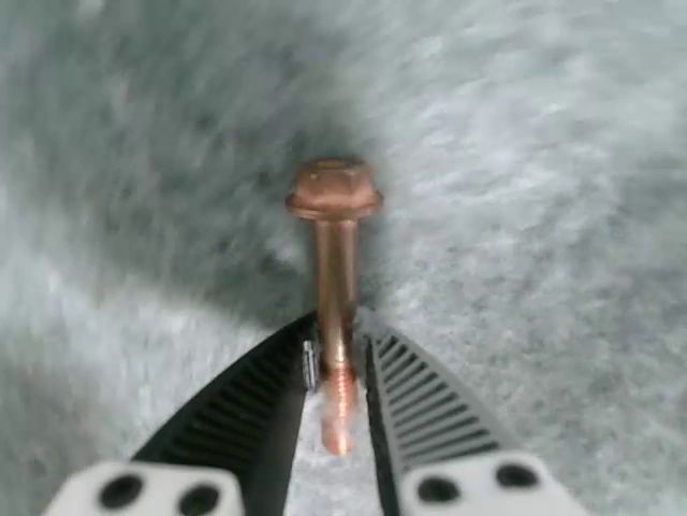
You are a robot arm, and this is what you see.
How far off is the spot at pixel (536, 173) from the copper bolt at pixel (334, 270)?
A. 5.4 cm
B. 3.1 cm
A.
From the camera, how far is the copper bolt at pixel (334, 270)?
A. 10.8 cm
B. 18.5 cm
A.
How far is the spot at pixel (536, 173) from me, looking through this camera?
A. 11.6 cm
B. 3.6 cm
C. 2.0 cm
D. 6.4 cm
A.
